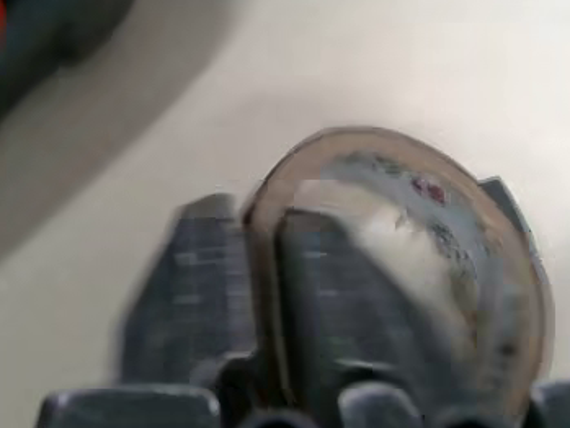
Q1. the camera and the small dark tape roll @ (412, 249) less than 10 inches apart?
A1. yes

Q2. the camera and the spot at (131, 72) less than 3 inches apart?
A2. no

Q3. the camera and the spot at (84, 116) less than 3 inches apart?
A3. no

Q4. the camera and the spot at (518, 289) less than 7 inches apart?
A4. yes

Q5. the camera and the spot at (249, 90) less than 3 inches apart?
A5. no

